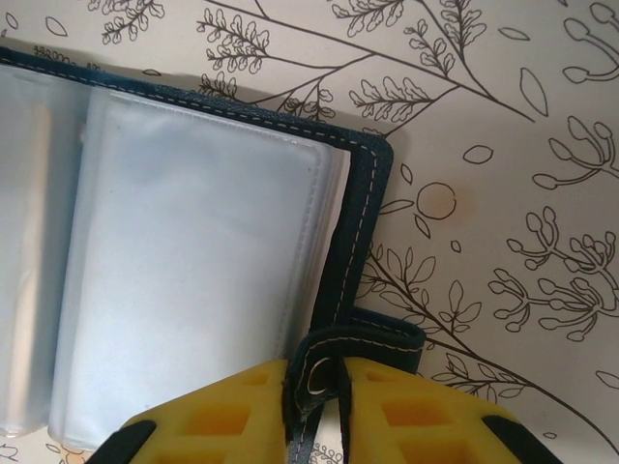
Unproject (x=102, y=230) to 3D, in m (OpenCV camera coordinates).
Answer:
(-0.052, 0.000, 0.093)

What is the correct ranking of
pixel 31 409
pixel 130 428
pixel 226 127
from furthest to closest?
pixel 31 409 → pixel 226 127 → pixel 130 428

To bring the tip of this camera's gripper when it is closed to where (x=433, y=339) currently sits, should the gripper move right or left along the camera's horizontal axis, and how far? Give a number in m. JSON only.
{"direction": "right", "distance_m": 0.029}

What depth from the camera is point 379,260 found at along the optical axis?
93 mm

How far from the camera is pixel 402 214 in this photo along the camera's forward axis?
90mm

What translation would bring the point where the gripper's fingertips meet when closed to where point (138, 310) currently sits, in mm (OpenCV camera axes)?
(-45, -16, 1)

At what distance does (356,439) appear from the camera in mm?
67

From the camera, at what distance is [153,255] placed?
0.298ft

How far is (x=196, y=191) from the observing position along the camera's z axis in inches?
3.40

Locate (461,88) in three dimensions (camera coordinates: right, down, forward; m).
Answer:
(0.034, -0.032, 0.084)

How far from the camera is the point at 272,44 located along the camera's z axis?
8.9cm

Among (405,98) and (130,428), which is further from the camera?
(405,98)

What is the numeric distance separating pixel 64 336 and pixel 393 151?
0.322 feet

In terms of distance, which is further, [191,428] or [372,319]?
[372,319]

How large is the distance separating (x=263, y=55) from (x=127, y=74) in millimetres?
36

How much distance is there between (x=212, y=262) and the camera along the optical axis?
0.290 ft

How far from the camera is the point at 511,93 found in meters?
0.083

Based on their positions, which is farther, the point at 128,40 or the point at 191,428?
the point at 128,40

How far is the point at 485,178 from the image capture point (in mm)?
86

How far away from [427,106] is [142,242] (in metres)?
0.074

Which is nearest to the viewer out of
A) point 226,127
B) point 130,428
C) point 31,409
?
point 130,428

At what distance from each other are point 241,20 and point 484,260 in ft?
0.267

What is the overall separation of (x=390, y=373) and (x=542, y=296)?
4.1 cm

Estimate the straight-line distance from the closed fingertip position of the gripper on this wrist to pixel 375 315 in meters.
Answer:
0.021

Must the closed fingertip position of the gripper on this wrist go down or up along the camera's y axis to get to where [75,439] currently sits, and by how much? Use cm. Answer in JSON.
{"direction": "down", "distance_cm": 2.4}

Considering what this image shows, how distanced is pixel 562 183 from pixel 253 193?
0.226ft

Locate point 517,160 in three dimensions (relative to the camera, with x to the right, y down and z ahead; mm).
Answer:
(46, -16, 84)
